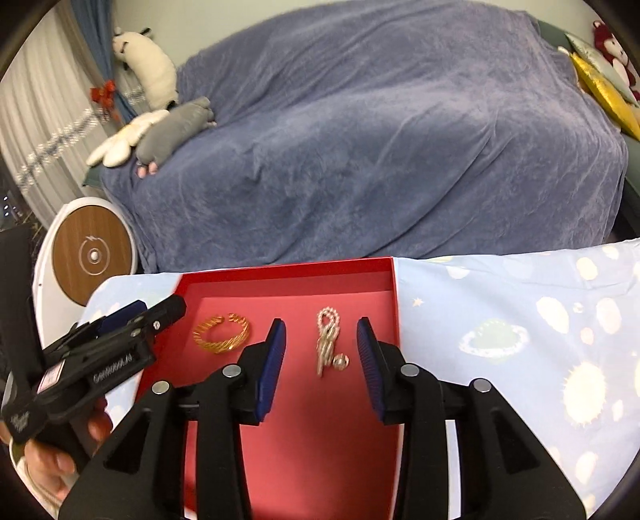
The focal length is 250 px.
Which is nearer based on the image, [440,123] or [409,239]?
[440,123]

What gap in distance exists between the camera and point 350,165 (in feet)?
2.01

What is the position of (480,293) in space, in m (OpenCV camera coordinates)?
(0.151, 0.031, 0.195)

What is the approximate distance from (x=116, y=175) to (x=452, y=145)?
1.31 meters

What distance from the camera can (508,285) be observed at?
189 millimetres

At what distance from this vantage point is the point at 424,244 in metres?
0.66

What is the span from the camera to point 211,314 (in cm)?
27.2

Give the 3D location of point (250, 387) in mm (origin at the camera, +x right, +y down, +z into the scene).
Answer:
(-24, 43, 74)

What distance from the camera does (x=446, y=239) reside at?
0.63 meters

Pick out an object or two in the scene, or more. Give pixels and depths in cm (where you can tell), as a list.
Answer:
- shallow red box [288,267]: 23.6 cm
- gold open bangle [221,334]
- round pendant [341,362]: 19.7 cm
- light blue planet-print cloth [520,320]: 16.5 cm

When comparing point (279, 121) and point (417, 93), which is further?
point (279, 121)

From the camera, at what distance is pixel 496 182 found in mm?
517

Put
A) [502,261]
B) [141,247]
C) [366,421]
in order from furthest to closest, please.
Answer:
[141,247]
[502,261]
[366,421]

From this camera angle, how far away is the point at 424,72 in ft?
2.15

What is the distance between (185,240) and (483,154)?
108.7cm

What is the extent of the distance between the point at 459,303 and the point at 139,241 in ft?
4.16

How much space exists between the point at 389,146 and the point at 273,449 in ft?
2.08

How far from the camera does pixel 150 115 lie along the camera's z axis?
0.92 meters
